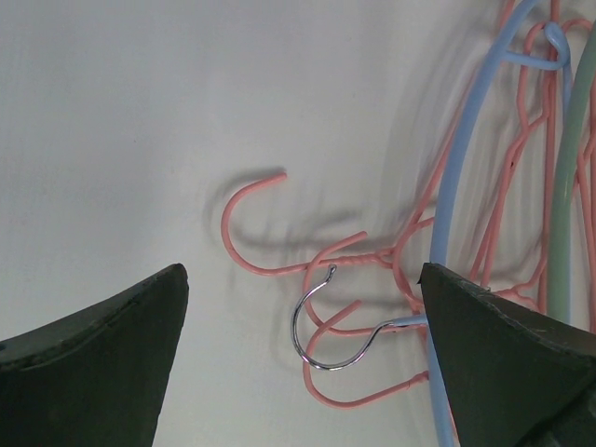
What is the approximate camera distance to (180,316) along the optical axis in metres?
0.14

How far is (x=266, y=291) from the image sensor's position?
0.23 meters

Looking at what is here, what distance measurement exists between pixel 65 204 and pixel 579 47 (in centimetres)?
34.3

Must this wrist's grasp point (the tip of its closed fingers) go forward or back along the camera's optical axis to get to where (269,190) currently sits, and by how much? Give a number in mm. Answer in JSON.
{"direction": "forward", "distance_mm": 78}

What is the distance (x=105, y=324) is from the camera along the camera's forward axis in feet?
0.30

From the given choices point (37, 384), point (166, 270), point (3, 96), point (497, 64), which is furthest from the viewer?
point (497, 64)

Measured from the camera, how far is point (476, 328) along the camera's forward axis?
10.0cm

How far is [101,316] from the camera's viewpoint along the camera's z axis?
0.313ft

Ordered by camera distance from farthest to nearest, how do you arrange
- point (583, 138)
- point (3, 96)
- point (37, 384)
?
1. point (583, 138)
2. point (3, 96)
3. point (37, 384)

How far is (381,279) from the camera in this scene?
0.24 metres

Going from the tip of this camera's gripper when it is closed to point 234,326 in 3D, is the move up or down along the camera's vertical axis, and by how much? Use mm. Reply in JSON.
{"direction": "down", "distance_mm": 39}

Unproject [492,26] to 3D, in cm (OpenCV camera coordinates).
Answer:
(12.8, -13.0, 25.9)

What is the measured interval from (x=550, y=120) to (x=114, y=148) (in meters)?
0.28

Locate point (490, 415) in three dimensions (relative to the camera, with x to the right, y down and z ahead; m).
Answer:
(0.046, 0.046, 0.093)

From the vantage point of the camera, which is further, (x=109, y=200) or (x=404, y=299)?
(x=404, y=299)

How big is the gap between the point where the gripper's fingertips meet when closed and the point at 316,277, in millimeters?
86

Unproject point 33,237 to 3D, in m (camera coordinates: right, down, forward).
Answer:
(-0.132, 0.007, 0.201)

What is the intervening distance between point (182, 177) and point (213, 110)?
0.04 meters

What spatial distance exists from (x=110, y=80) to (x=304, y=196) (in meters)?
0.12

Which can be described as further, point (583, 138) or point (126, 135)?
point (583, 138)

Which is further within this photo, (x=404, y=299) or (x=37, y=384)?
(x=404, y=299)

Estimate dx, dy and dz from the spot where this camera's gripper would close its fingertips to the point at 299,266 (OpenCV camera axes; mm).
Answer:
(-1, 6, 79)

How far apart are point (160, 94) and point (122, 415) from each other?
16.6 centimetres

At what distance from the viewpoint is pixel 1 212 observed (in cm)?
19.8

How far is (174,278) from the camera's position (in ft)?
0.45

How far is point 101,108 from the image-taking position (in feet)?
0.68

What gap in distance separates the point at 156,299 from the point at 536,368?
0.323ft
